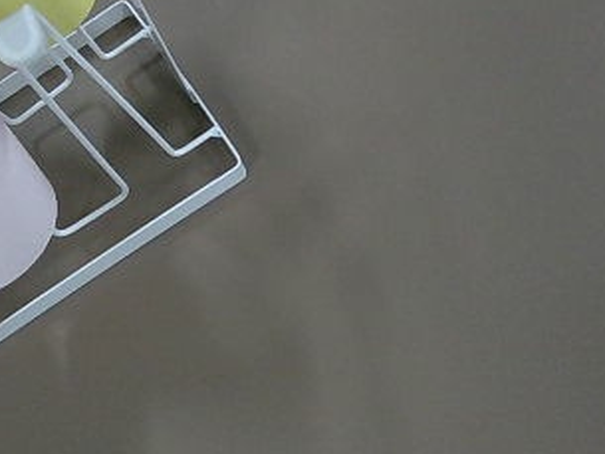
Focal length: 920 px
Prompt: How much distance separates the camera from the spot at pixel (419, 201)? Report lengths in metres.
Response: 0.452 m

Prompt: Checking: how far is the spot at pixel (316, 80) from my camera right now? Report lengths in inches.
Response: 19.1 in

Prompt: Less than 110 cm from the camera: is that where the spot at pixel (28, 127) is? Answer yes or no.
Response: yes

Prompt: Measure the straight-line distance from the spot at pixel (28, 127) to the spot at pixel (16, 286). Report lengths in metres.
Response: 0.092 m

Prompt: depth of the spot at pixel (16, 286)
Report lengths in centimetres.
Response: 47.0 cm

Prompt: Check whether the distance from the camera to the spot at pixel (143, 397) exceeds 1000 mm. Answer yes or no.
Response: no

